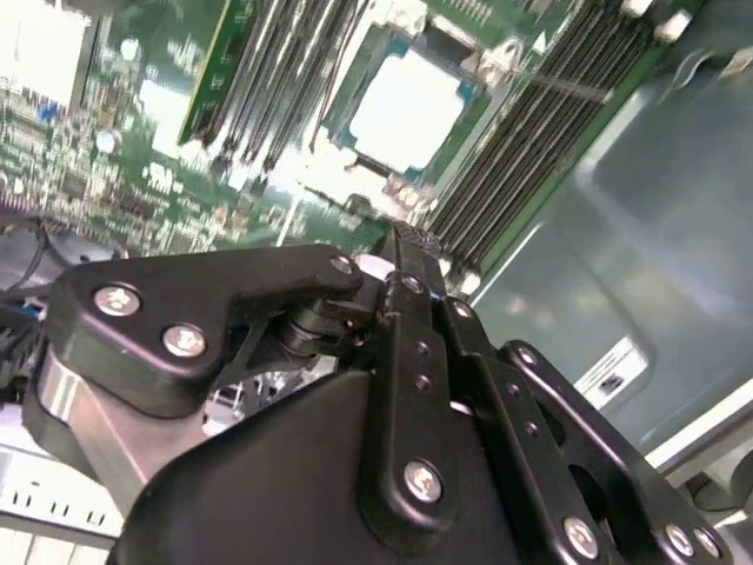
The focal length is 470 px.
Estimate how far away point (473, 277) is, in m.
0.260
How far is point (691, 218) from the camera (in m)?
0.170
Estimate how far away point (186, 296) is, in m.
0.077
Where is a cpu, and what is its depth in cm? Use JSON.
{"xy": [406, 110], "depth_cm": 21.6}
